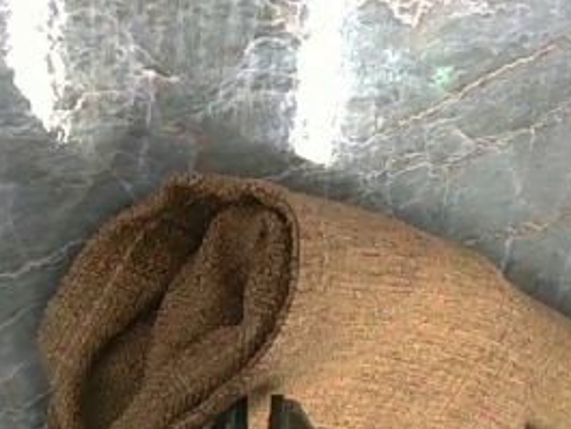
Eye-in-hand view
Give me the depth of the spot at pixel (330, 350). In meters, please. About 0.155 m.
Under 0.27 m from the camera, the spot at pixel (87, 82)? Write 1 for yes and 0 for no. 1
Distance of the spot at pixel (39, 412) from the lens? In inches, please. About 6.0 in.
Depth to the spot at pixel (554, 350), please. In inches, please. About 8.1 in.
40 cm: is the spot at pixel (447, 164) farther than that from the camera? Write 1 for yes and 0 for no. 0
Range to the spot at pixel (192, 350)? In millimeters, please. About 144 mm.
